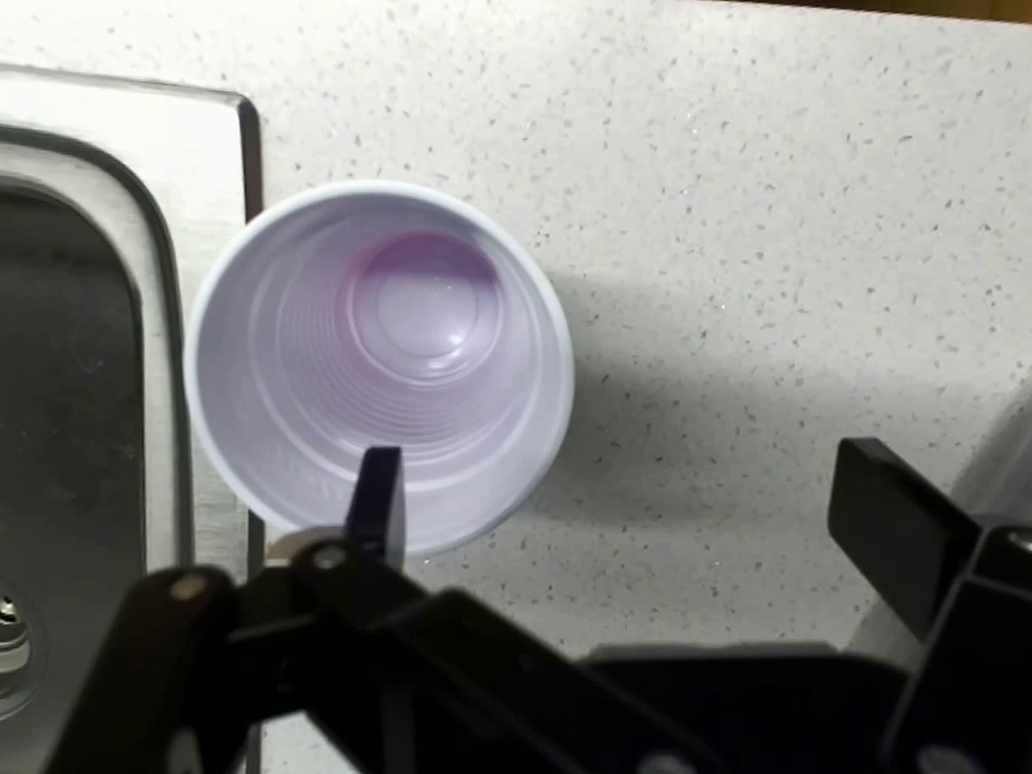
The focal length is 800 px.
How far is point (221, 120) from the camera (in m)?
0.29
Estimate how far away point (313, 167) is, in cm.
29.3
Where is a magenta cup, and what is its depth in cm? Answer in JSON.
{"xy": [380, 329], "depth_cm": 30.6}
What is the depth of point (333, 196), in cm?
17.8
